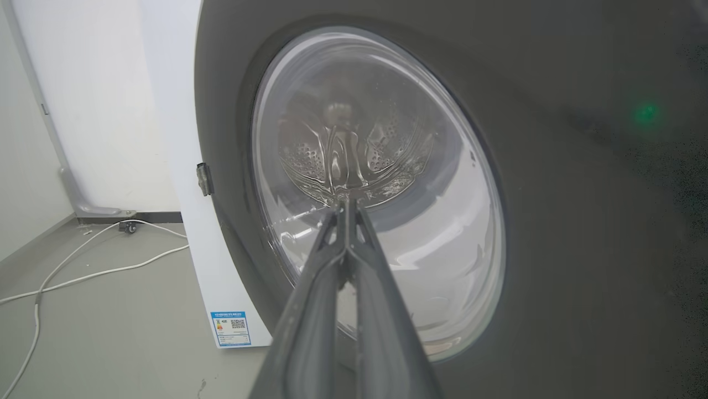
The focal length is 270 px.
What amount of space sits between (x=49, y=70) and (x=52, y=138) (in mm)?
229

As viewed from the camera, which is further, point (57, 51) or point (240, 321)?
point (57, 51)

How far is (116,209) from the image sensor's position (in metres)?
1.03

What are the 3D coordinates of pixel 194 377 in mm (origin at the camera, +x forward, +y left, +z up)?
(564, 331, -396)

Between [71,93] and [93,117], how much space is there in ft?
0.29

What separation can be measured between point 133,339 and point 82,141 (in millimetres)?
724

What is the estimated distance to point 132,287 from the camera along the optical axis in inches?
30.80

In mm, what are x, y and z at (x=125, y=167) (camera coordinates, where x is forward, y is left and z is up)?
(977, 818, 86)

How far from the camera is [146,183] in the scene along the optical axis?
1.01 metres

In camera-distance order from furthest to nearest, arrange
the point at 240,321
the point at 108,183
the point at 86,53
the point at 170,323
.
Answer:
the point at 108,183 → the point at 86,53 → the point at 170,323 → the point at 240,321

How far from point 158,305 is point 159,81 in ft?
2.14

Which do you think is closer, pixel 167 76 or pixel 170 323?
pixel 167 76

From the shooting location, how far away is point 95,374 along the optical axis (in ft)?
1.82

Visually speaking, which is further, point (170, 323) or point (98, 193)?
point (98, 193)

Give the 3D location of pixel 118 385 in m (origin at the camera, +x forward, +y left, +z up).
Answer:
(0.540, 0.483, -0.405)

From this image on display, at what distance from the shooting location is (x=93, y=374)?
55.4cm

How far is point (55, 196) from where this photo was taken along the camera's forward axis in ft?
2.99

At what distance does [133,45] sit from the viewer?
31.77 inches

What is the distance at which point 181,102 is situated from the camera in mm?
369

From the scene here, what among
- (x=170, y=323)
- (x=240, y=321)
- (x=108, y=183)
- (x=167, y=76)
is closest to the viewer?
(x=167, y=76)

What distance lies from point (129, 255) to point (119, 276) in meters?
0.11

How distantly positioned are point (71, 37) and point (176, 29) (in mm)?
815

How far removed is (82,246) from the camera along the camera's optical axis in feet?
3.06
